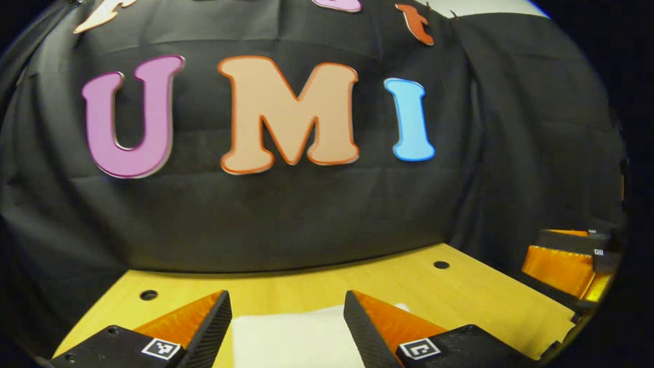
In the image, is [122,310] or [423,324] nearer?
[423,324]

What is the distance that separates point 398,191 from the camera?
609mm

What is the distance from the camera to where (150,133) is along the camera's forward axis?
360mm

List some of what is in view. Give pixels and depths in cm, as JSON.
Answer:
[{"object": "trousers", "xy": [299, 359], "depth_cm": 25.3}]

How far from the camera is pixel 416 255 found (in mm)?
670

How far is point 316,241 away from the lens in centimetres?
57.3

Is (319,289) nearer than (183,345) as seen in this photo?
No

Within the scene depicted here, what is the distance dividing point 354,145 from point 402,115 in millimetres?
177

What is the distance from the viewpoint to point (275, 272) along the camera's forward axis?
567 mm

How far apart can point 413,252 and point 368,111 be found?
1.692 ft

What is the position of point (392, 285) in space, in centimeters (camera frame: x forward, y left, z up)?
(50.9, -17.6, -28.4)

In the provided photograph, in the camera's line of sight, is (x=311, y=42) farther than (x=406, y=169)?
No

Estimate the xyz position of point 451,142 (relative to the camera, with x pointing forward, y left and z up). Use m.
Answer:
(0.649, -0.407, 0.156)

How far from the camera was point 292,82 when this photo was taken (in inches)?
18.62

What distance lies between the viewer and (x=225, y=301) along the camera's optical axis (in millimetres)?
116

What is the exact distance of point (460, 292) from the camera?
44.4 cm

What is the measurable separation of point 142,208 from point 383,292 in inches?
24.51

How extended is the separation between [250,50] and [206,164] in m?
0.323
